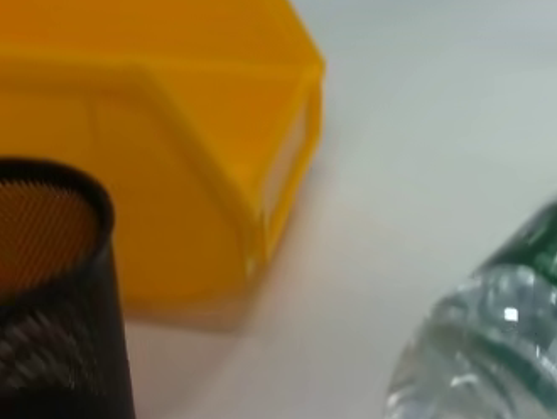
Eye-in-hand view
the surface at (254, 22) vs the surface at (16, 325) nearer - The surface at (16, 325).
viewer distance to the surface at (402, 271) - 450 mm.
distance between the surface at (402, 271) and the surface at (16, 325) - 213 mm.
the surface at (9, 90) or the surface at (329, 105) farther away - The surface at (329, 105).
line length the surface at (9, 90) to the surface at (329, 105) - 250 mm.
